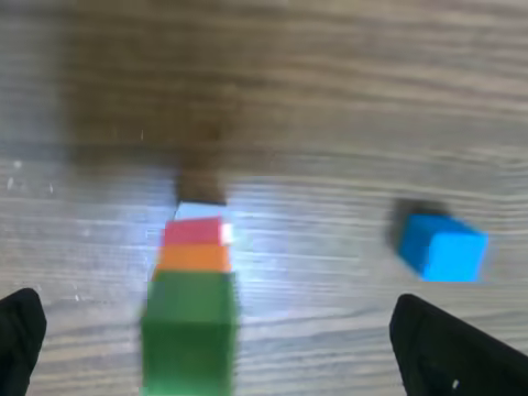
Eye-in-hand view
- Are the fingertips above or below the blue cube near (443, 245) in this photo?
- below
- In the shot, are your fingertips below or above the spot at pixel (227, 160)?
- below
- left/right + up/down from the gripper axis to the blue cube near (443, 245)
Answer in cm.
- right by 10.7 centimeters / down by 2.6 centimeters
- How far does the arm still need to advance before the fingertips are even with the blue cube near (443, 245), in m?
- 0.069 meters
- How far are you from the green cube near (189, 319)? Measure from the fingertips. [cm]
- 1.3 centimeters
